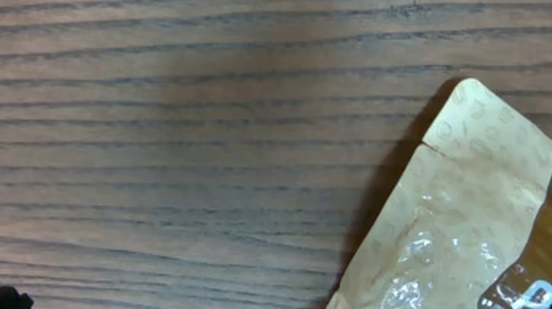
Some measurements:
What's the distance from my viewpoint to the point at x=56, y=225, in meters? 0.19 meters
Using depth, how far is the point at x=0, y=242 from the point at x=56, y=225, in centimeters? 2 centimeters
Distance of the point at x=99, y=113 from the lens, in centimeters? 18 centimeters
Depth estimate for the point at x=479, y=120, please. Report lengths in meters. 0.16 meters
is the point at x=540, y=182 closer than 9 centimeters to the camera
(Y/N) N
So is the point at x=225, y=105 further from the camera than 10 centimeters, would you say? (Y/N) Y
